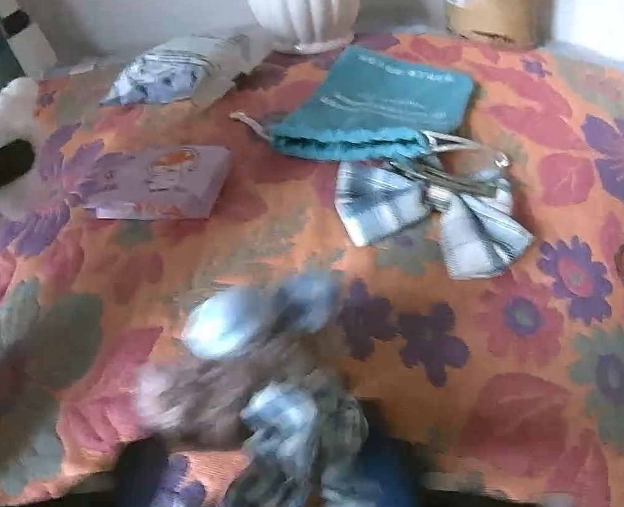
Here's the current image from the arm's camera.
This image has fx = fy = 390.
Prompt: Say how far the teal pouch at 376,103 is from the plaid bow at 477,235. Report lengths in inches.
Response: ~4.9 inches.

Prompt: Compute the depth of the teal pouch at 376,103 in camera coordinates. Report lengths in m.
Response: ~0.232 meters.

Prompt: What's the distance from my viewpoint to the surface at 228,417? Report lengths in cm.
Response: ~9.3 centimeters.

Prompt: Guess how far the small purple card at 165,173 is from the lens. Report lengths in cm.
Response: ~18.8 centimeters.

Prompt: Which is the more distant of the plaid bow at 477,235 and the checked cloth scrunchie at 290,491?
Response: The plaid bow.

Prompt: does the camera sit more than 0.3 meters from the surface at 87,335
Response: No.

